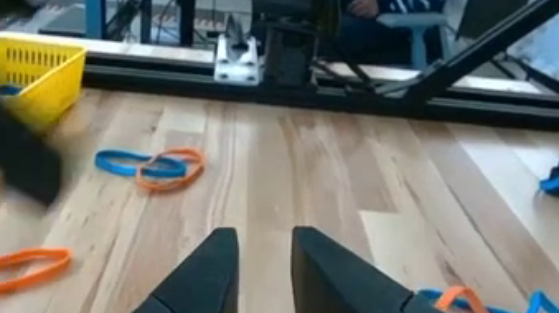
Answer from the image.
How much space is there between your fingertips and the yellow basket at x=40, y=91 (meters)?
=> 0.396m
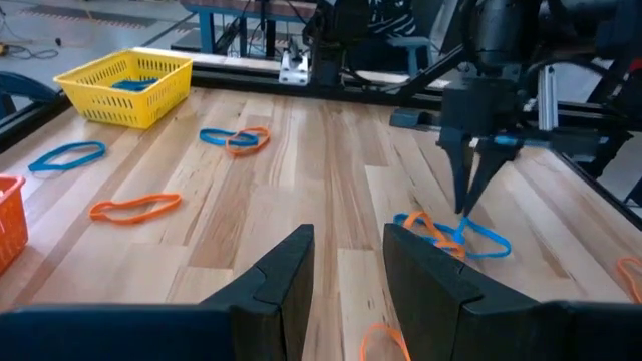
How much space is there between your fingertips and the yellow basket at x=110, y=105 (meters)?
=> 0.414m
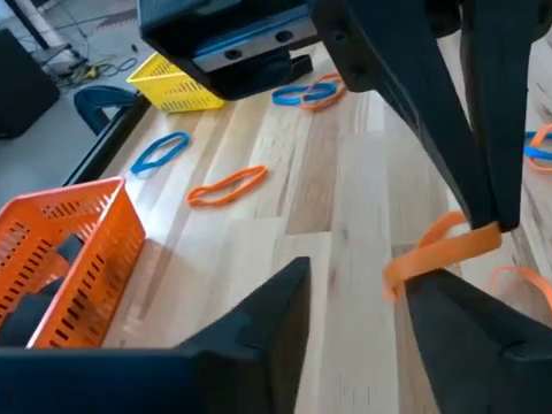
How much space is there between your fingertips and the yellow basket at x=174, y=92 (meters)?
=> 0.423m
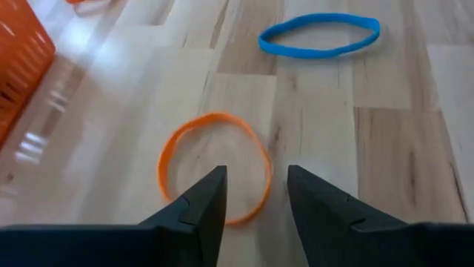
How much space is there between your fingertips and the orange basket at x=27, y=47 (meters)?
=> 0.173m
